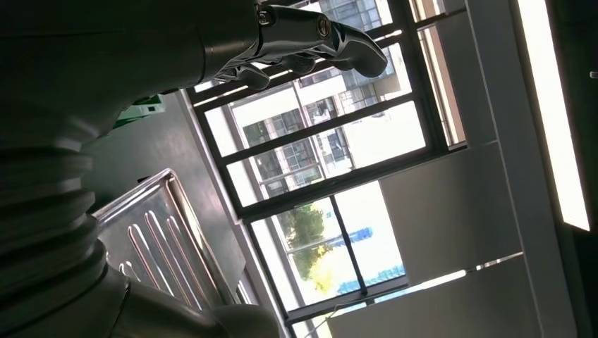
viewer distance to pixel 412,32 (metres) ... 2.50
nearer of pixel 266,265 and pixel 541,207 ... pixel 541,207
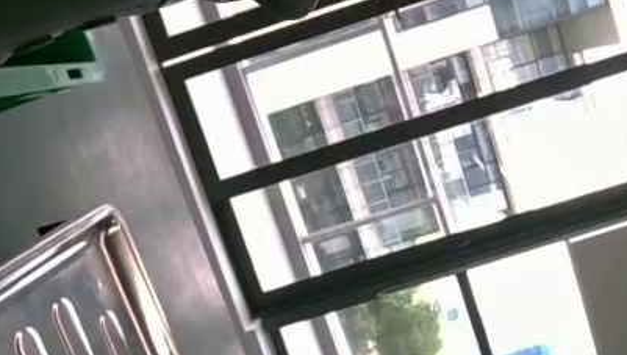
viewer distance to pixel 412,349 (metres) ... 2.97
